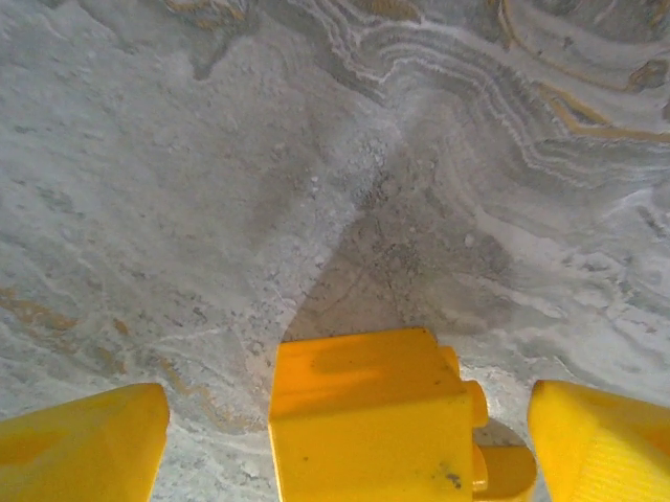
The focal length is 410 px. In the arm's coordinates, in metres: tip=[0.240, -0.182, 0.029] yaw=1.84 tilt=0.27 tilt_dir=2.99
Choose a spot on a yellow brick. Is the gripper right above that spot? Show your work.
Yellow brick: at (366, 418)
Going straight down, the gripper lands at: (345, 406)
Offset right in the image: about 0.002 m
Offset up in the image: about 0.007 m, after correcting for the viewing angle (in raw pixels, the point is below the landing spot)
Image right, in the arm's axes = (cos(yaw), sin(yaw)) = (cos(1.84), sin(1.84)) = (-0.266, 0.964)
Image up, in the arm's axes = (-sin(yaw), cos(yaw)) = (-0.964, -0.266)
Move = offset right * image right + offset up * image up = 0.002 * (-0.266, 0.964) + 0.007 * (-0.964, -0.266) = (-0.007, 0.000) m
Target = tip + move = (0.240, -0.182) + (-0.007, 0.000) = (0.233, -0.182) m
Length of the move = sqrt((-0.007)^2 + 0.000^2) = 0.007 m
Lined up (within 0.02 m)? 0.007 < 0.02, so yes
